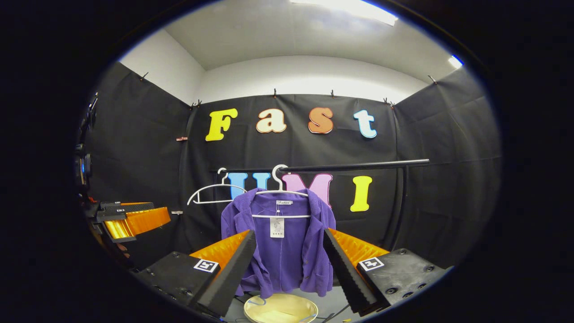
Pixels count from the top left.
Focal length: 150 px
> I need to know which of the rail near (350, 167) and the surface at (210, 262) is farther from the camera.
the rail near (350, 167)
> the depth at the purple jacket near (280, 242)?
43.7 cm
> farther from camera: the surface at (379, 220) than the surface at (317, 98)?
no
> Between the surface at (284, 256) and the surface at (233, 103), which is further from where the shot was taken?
the surface at (233, 103)
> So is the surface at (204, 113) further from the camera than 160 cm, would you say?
no
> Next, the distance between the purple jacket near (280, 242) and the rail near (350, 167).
36.5 cm
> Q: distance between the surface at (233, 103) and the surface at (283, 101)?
42.9 cm
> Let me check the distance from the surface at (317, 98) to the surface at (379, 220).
121.0 cm
